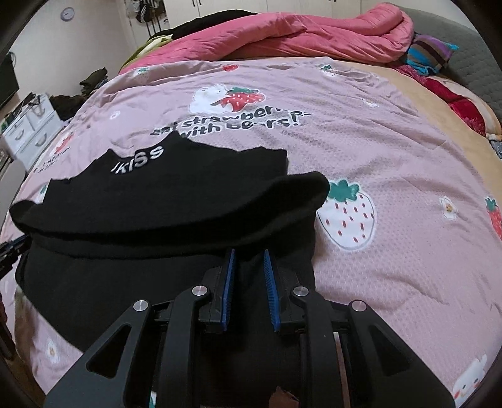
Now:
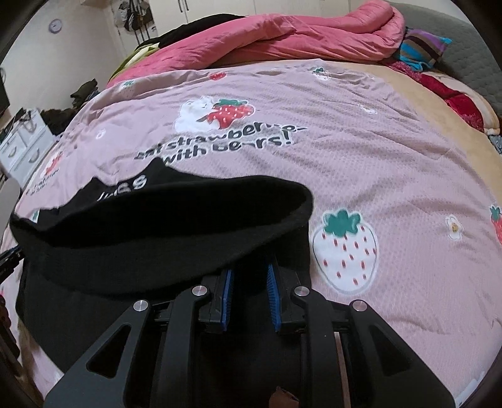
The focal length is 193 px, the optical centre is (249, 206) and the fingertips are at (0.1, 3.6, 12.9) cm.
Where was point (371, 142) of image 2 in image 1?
[370, 128]
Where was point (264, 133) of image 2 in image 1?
[274, 116]
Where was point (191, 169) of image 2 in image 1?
[206, 142]
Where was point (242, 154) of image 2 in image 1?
[253, 131]
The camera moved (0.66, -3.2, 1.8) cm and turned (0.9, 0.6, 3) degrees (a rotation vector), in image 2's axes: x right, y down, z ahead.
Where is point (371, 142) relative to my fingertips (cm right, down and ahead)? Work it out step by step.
In image 1: (370, 128)
Lens distortion: too large to triangulate
Estimated depth ≈ 19.7 cm
Right of the camera ≈ 15.2 cm
Down from the camera ≈ -8.0 cm
Offset = (right, down, depth) - fingertips = (15.2, -8.0, 19.7) - (0.1, 3.6, 12.9) = (15.1, -11.6, 6.8) cm
Would closing now pinch that exact spot? no
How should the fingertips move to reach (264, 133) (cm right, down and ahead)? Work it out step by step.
In image 1: (274, 116)
Lens distortion: too large to triangulate
Estimated depth ≈ 23.8 cm
Right of the camera ≈ 2.0 cm
Down from the camera ≈ -9.4 cm
Offset = (right, down, depth) - fingertips = (2.0, -9.4, 23.8) - (0.1, 3.6, 12.9) = (1.9, -13.0, 10.9) cm
Would closing now pinch that exact spot? no
